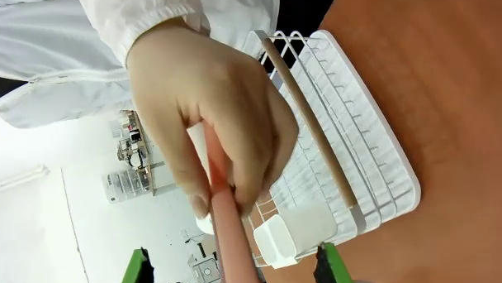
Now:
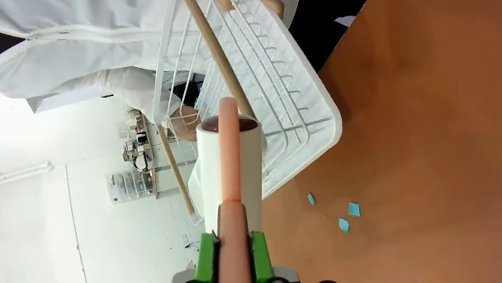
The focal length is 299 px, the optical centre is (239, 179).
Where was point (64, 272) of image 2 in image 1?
[66, 275]
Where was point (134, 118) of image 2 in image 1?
[126, 117]
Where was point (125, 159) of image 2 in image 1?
[120, 158]
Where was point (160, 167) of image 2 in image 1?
[155, 164]
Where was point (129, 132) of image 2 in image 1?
[122, 131]
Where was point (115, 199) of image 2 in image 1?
[112, 199]
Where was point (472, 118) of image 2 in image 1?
[458, 80]
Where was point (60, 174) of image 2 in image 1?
[56, 177]
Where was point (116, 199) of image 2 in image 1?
[113, 199]
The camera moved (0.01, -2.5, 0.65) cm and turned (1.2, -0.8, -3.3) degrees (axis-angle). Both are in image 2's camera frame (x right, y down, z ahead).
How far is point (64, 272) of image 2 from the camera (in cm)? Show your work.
Same point in image 1: (66, 275)
Lens distortion: too large to triangulate
Estimated depth ≈ 407.9 cm
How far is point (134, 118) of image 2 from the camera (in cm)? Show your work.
Same point in image 1: (126, 117)
Lens distortion: too large to triangulate
Estimated depth ≈ 455.3 cm
